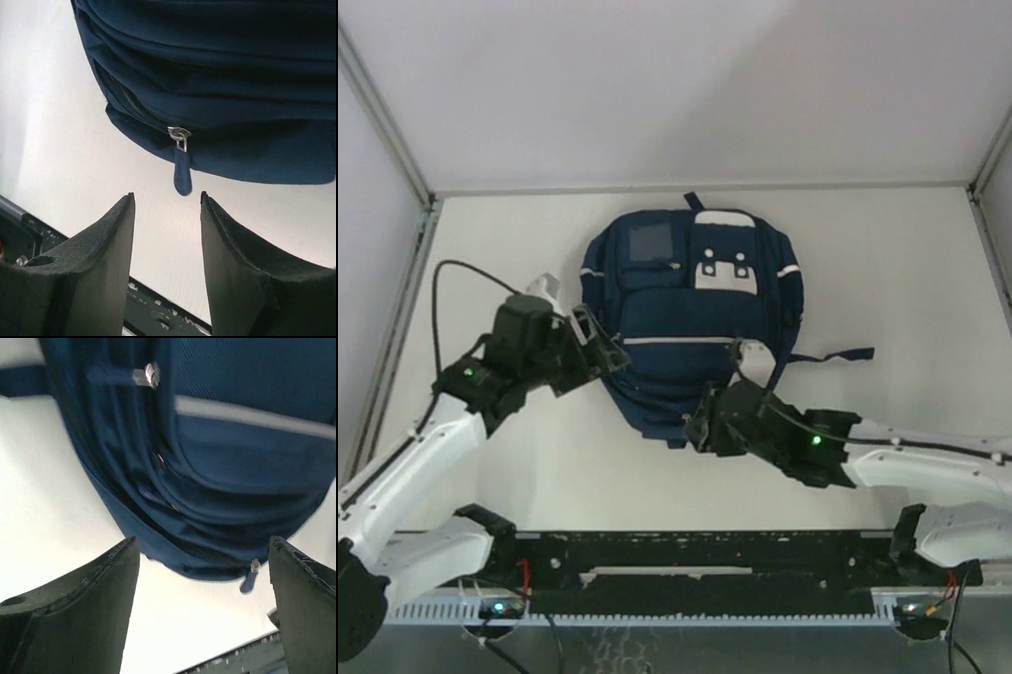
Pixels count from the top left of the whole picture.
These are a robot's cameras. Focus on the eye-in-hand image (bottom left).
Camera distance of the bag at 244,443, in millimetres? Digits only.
217
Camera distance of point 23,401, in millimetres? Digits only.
231
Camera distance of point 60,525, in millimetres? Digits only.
259
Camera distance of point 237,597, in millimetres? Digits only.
378
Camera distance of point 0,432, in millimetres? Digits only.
228
